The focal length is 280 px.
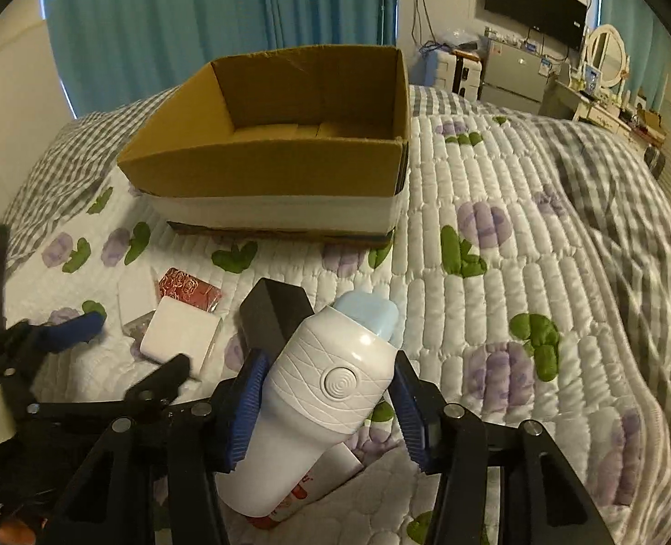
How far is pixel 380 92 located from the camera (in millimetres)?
263

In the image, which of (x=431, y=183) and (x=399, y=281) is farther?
(x=431, y=183)

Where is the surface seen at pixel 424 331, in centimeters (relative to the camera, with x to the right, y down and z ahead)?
(6.1, 4.0, 18.4)

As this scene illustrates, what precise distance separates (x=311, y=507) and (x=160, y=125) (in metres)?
0.317

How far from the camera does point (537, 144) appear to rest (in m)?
0.214

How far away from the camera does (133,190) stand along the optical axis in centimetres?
27.4

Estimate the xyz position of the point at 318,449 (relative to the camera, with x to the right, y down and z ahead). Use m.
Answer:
(-0.006, 0.067, 0.092)

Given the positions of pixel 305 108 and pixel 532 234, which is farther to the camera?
pixel 305 108

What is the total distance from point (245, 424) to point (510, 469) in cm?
8.1

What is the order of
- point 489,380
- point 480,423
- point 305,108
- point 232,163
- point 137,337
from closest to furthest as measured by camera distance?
1. point 480,423
2. point 489,380
3. point 232,163
4. point 137,337
5. point 305,108

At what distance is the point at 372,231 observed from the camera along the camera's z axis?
0.697 feet

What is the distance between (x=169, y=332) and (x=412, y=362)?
0.169 m

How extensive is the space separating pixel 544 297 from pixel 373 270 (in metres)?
0.136

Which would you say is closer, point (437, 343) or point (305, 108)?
point (437, 343)

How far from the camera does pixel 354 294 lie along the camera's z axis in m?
0.205

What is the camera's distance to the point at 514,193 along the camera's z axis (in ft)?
0.663

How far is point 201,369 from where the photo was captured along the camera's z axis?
16.9 cm

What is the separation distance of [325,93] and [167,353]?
0.301 metres

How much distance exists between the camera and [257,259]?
244 millimetres

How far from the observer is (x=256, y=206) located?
19.4 cm

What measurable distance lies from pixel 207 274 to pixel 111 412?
0.172 m

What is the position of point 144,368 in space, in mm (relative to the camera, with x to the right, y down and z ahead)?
(-144, 71, 169)

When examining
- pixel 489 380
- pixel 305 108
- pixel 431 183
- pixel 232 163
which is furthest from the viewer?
pixel 305 108
